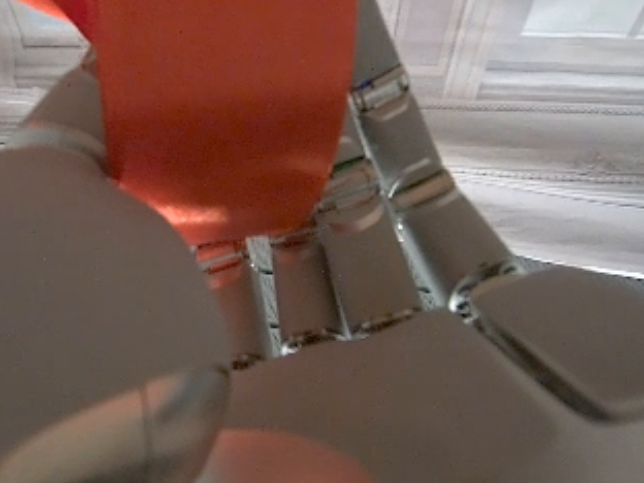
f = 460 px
1. How far away does the surface at 170,151 sit from the point where this was shot?
roughly 73 mm
2. how far away is the surface at 417,85 from the camera in this shot
roughly 528 mm
3. Please report the distance between the lens and the surface at 44,34.
roughly 497 mm
4. Judge whether the surface at 343,182 lies more than 70 mm away from the camera. Return a boolean.
true
5. Which one is farther, camera-wise: the surface at 428,174 or the surface at 578,207?
the surface at 578,207
